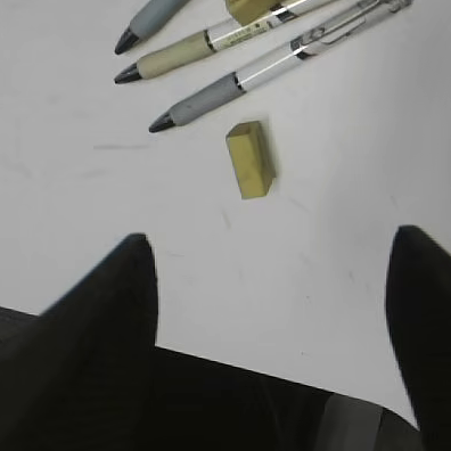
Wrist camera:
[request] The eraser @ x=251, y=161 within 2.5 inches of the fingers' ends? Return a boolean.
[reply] False
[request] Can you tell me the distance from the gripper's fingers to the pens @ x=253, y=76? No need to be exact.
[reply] About 6 inches
